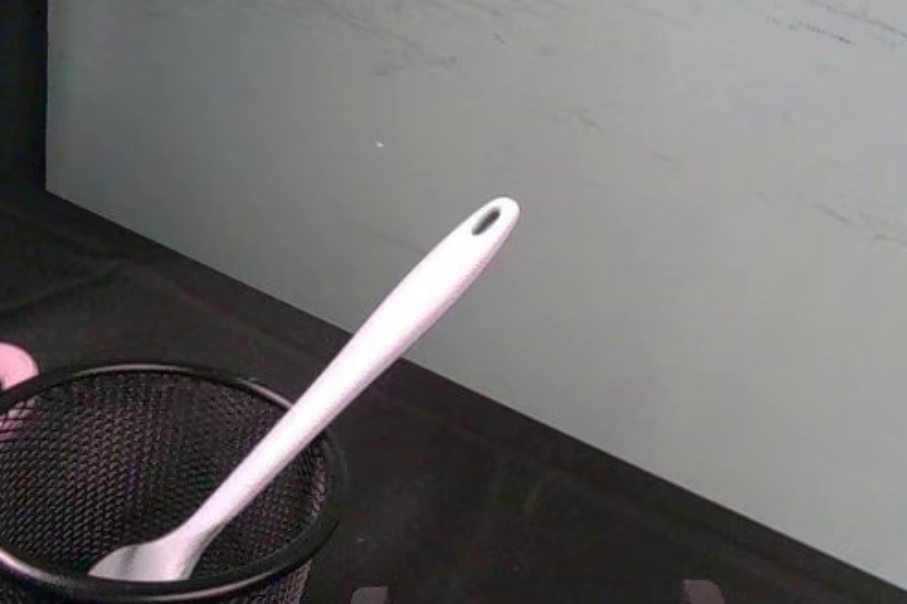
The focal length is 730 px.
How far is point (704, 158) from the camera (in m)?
0.64
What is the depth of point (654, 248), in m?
0.68
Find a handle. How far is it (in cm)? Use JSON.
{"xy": [439, 279], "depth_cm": 19.7}
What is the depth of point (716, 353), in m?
0.70
